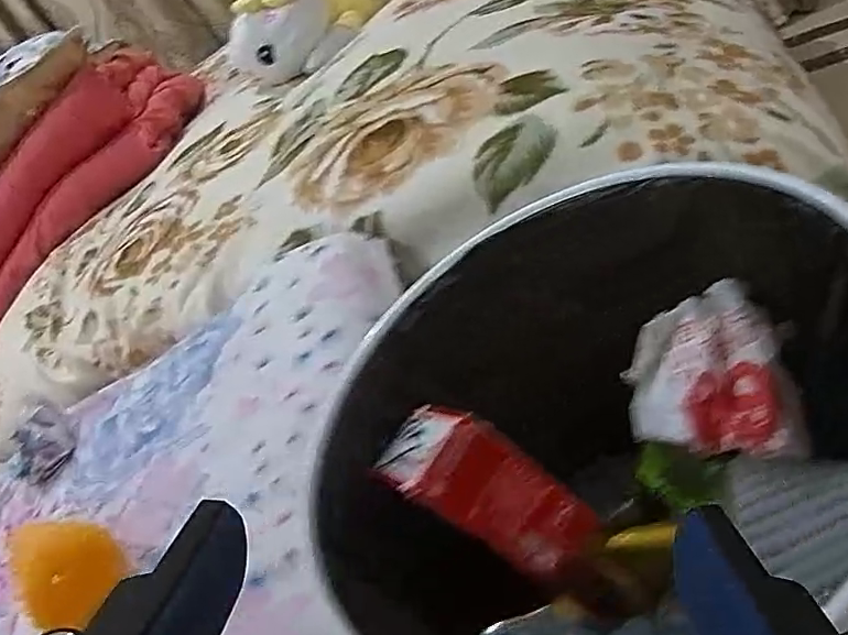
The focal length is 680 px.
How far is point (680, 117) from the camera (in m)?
0.380
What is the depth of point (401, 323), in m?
0.265
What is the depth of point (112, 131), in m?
0.894
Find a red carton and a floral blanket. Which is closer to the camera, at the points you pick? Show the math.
Red carton: at (442, 460), depth ≈ 22.1 cm
Floral blanket: at (577, 43), depth ≈ 44.0 cm
Comparison: 22.1 < 44.0
Closer: red carton
